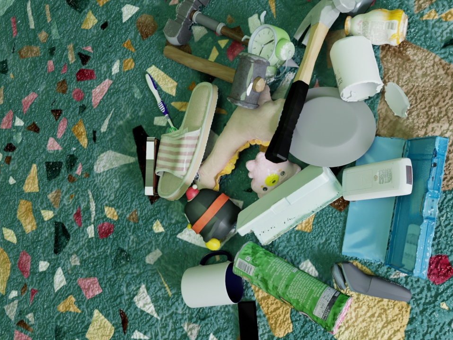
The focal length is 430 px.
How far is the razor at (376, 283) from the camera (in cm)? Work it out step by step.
Opposite edges: (331, 273), (410, 291)
Real size parallel to the image plane ≈ 14.1 cm
Size in pixels = sqrt((410 - 331)^2 + (291 - 273)^2) = 81 px
Distance from the camera = focal length * real size / size in pixels = 430 * 14.1 / 81 = 74.9 cm
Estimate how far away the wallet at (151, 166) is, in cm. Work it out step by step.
Opposite edges: (152, 137), (150, 196)
Real size parallel to the image plane ≈ 12.8 cm
Size in pixels = sqrt((152 - 150)^2 + (196 - 137)^2) = 59 px
Distance from the camera = focal length * real size / size in pixels = 430 * 12.8 / 59 = 93.3 cm
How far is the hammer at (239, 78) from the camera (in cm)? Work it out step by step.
Opposite edges: (164, 55), (265, 80)
Real size parallel to the image plane ≈ 21.2 cm
Size in pixels = sqrt((265 - 164)^2 + (80 - 55)^2) = 104 px
Distance from the camera = focal length * real size / size in pixels = 430 * 21.2 / 104 = 87.7 cm
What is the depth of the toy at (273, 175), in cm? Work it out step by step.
Opposite edges: (253, 191), (295, 163)
Real size parallel to the image plane ≈ 9.6 cm
Size in pixels = sqrt((295 - 253)^2 + (191 - 163)^2) = 50 px
Distance from the camera = focal length * real size / size in pixels = 430 * 9.6 / 50 = 82.6 cm
